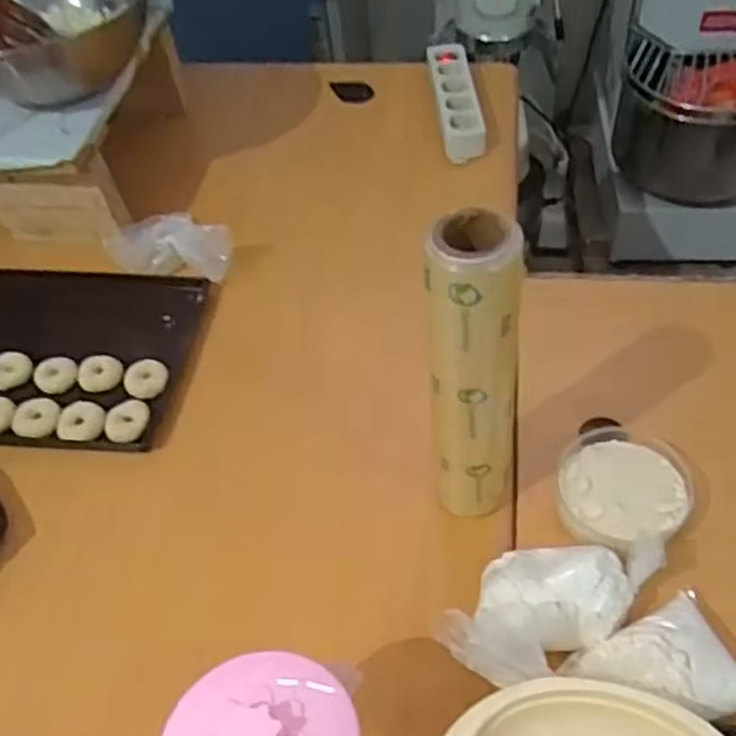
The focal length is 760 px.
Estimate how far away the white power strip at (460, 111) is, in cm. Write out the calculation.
Opposite edges: (446, 44), (469, 161)
Physical span ≈ 16.8 cm
Span in pixels = √((469 - 446)² + (161 - 44)²) = 119 px
Depth = focal length × physical span / span in pixels = 760 × 16.8 / 119 = 107.3 cm
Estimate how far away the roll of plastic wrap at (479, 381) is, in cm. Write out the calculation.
Opposite edges: (474, 208), (474, 517)
Physical span ≈ 24.5 cm
Span in pixels = 517 - 208 = 309 px
Depth = focal length × physical span / span in pixels = 760 × 24.5 / 309 = 60.3 cm
